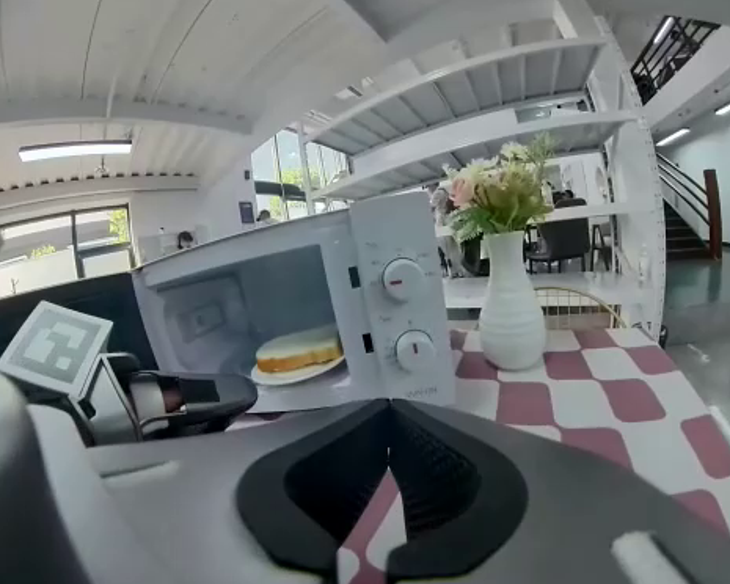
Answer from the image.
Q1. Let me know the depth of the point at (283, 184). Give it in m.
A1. 4.546m

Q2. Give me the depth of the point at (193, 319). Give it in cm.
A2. 39.7cm

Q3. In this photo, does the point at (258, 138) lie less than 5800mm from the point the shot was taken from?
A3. Yep

